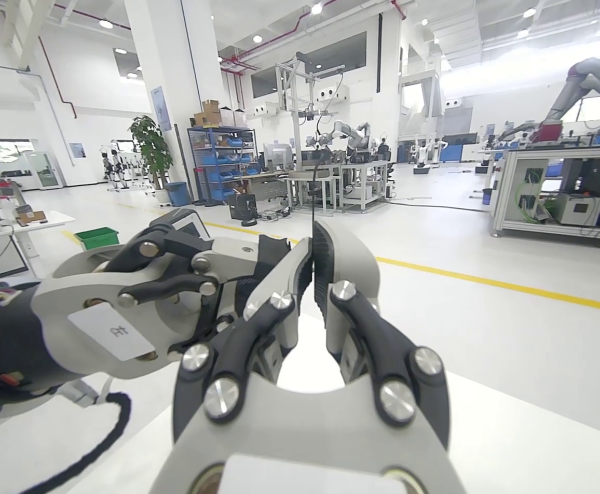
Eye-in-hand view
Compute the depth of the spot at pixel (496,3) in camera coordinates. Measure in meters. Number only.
4.48
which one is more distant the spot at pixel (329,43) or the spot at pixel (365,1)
spot at pixel (329,43)
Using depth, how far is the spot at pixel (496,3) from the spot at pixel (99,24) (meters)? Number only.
8.92
